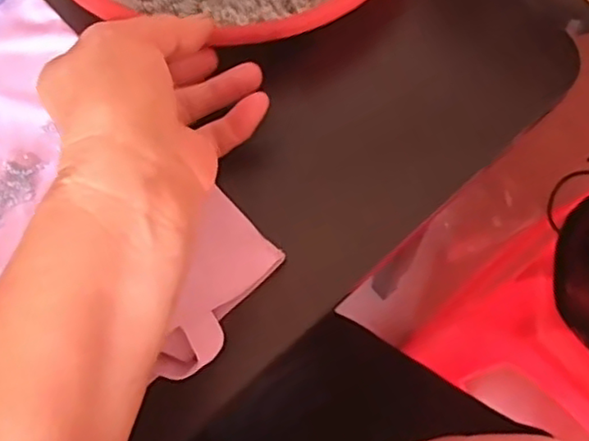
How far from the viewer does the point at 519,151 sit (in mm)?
1139

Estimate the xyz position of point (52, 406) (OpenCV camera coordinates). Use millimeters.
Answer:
(-78, 60, 215)

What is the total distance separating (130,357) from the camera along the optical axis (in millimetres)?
238

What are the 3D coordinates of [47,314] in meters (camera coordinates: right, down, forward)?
(-0.082, 0.031, 0.220)

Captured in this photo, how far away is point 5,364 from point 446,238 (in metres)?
0.891

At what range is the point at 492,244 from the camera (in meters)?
1.043

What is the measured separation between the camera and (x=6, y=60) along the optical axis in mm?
386

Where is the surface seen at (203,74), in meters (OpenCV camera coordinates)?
(-0.051, -0.083, 0.361)

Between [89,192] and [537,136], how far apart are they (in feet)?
3.485

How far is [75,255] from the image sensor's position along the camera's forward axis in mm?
225

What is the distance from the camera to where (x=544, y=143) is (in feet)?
3.747

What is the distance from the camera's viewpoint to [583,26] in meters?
0.386

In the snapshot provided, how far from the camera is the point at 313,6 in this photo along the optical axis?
36.3cm

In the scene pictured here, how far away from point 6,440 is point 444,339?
2.524ft

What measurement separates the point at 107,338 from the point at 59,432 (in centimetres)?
3.3

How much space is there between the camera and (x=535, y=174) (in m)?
1.110

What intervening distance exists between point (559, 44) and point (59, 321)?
0.317m
